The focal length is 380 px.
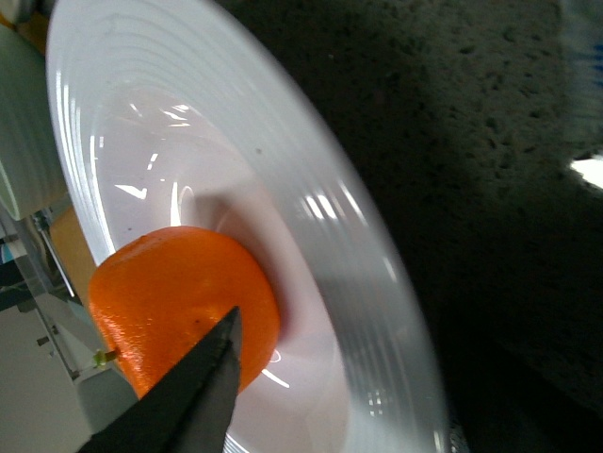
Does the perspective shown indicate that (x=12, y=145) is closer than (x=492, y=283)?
No

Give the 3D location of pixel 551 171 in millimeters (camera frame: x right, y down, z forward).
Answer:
(47, -11, 70)

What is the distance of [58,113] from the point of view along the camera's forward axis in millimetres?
164

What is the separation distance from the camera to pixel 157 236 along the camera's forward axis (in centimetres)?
13.9

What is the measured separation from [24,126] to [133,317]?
167 millimetres

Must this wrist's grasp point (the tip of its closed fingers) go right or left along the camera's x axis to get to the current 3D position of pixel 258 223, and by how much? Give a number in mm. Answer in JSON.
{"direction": "left", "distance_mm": 24}

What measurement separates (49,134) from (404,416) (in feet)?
0.827

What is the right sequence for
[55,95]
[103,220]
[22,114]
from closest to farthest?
[55,95] → [103,220] → [22,114]

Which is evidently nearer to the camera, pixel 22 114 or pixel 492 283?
pixel 492 283

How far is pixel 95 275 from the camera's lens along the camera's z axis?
5.37 inches

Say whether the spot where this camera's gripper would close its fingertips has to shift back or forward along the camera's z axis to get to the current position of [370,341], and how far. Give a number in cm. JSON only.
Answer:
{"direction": "back", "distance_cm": 2.5}

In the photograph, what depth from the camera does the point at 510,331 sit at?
0.089 meters

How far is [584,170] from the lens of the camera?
0.066 metres

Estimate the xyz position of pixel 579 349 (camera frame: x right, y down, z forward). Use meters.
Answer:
(0.059, 0.025, 0.079)

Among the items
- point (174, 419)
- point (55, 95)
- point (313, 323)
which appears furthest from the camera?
point (55, 95)

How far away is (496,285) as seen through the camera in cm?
8.7

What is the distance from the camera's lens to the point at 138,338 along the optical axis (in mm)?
121

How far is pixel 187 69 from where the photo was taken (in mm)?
85

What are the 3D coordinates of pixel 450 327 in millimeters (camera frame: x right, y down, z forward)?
(37, 24, 92)

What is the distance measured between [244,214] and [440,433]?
3.79 inches

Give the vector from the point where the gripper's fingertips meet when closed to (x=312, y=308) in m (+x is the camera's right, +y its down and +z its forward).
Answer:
(-0.004, 0.005, 0.033)

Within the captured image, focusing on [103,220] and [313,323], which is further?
[103,220]

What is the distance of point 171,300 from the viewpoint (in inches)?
4.82

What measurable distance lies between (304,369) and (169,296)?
6.3 cm

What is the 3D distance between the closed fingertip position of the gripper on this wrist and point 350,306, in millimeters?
26

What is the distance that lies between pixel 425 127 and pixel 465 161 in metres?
0.012

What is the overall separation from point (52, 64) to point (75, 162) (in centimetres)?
5.2
